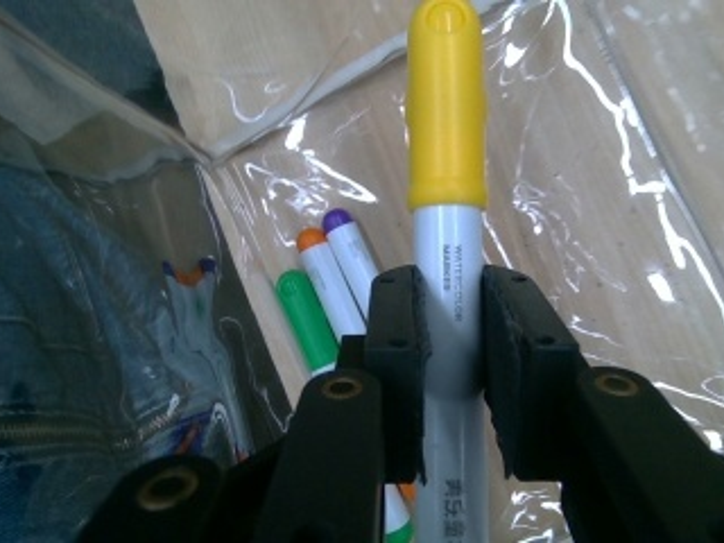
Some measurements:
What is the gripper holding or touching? A marker with a yellow cap
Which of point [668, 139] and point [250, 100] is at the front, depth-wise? The nearer one is point [668, 139].
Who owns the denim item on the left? The photo can't tell us that.
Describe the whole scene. A black two-jawed gripper has a yellow-capped white marker between its jaws. Behind it, markers with green, orange and purple ends lie together near shiny clear plastic over a light wooden-looking surface. Blue denim fabric with a zipper is visible on the left.
